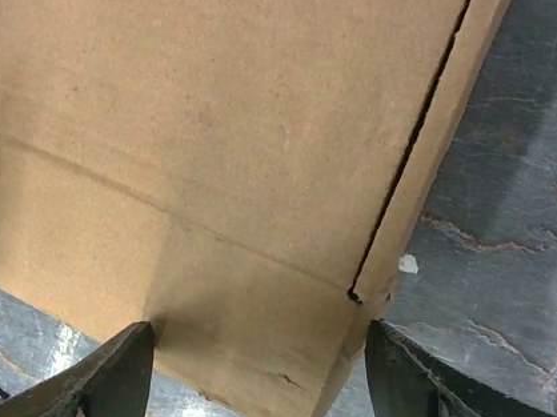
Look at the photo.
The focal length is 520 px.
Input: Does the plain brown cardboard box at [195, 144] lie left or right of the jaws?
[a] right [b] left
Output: [b]
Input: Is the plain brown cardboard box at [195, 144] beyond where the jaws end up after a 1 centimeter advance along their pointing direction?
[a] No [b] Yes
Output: [b]
